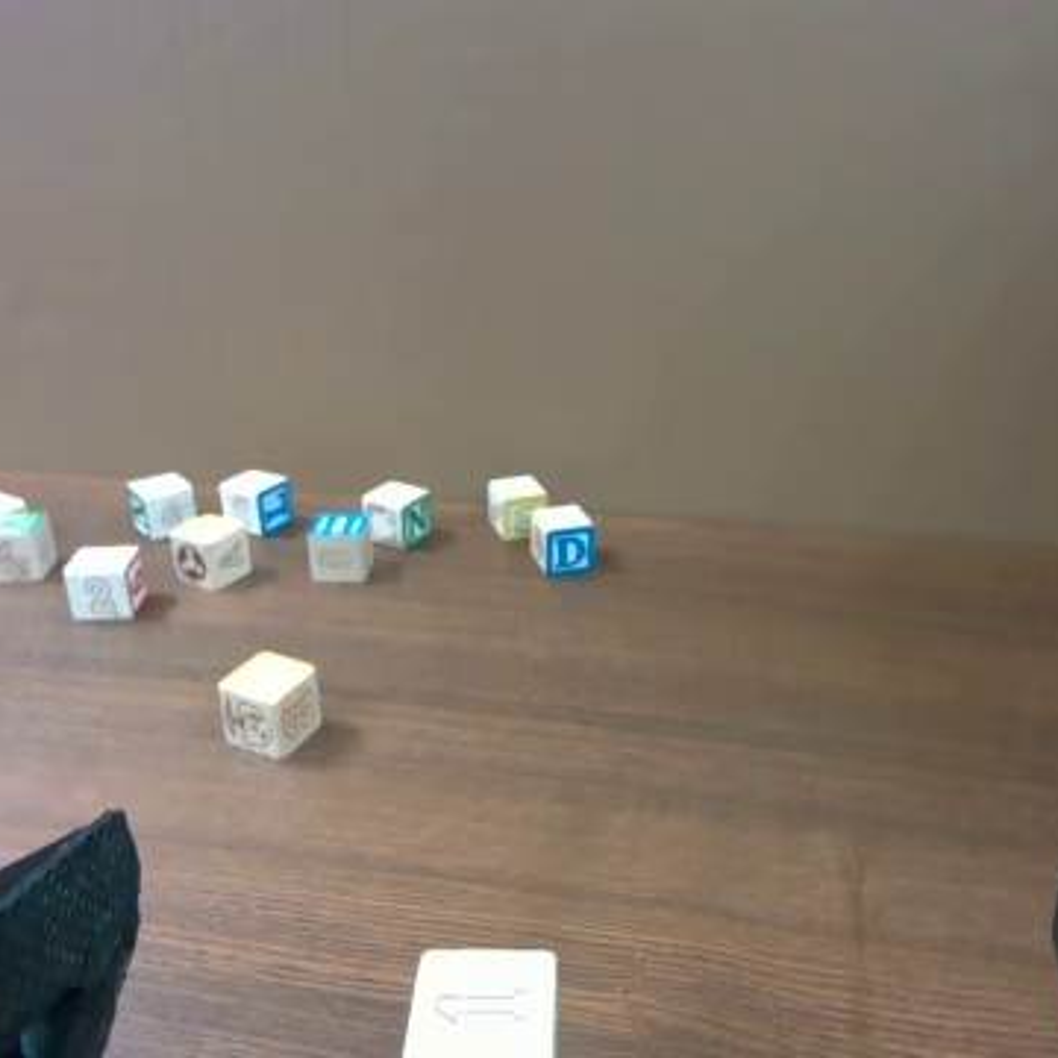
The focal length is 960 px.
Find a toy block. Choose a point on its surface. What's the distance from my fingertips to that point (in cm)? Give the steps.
Where the fingertips would meet: pixel (597, 876), depth ≈ 9.5 cm
Toy block: pixel (268, 703), depth ≈ 38.9 cm
Forward = object depth - fingertip depth = 38.9 - 9.5 = 29.4 cm
Right of the fingertips ≈ -13.5 cm
Down from the fingertips ≈ 3.8 cm
Total distance = sqrt(forward^2 + right^2 + down^2) = sqrt(29.4^2 + (-13.5)^2 + 3.8^2) = 32.6 cm
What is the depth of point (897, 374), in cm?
58.6
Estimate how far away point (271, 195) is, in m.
0.58
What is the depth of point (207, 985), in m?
0.30
